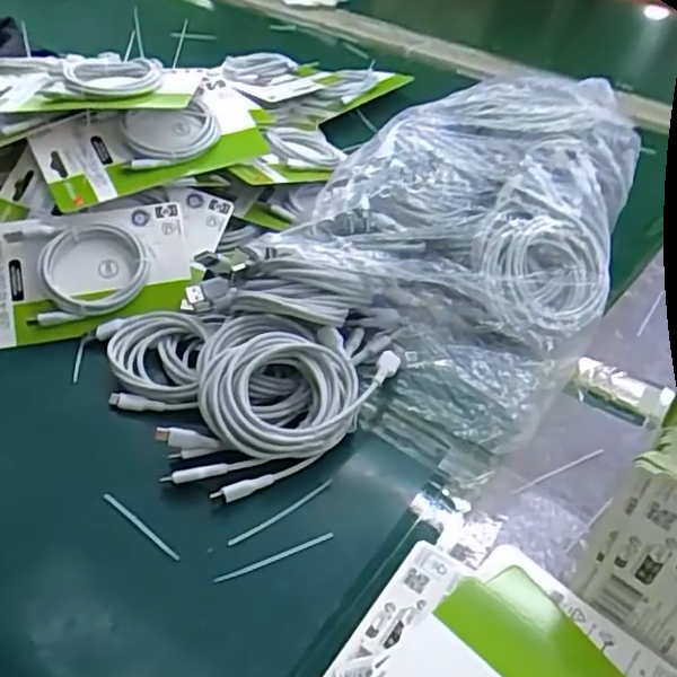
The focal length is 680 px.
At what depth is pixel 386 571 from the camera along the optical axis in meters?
0.38

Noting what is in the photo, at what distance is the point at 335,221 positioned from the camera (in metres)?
0.51

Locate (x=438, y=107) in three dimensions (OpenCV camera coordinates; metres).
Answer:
(0.085, -0.196, 0.577)

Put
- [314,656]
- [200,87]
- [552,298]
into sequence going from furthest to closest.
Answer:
[200,87], [552,298], [314,656]

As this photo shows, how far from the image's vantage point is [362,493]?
422 mm

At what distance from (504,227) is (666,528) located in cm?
24.7

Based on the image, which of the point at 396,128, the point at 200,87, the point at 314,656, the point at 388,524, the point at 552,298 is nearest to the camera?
the point at 314,656

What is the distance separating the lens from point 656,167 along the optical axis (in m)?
0.75

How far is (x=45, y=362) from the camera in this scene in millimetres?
507

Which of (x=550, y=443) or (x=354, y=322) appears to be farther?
(x=354, y=322)

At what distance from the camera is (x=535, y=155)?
0.52m

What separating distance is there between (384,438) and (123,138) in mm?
329

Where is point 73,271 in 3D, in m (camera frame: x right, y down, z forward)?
(-0.207, -0.052, 0.531)

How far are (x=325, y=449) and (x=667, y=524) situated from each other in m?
0.20

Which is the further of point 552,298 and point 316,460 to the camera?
point 552,298

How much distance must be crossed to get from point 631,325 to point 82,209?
44.1 centimetres

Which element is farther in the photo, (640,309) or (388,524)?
(640,309)

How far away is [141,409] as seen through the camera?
0.47m

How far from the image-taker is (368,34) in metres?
1.03

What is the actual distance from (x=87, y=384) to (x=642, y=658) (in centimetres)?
38.3

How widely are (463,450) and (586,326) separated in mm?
136

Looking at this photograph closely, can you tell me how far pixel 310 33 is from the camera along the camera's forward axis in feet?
3.46

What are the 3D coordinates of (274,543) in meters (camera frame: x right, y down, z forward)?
(-0.037, 0.119, 0.397)
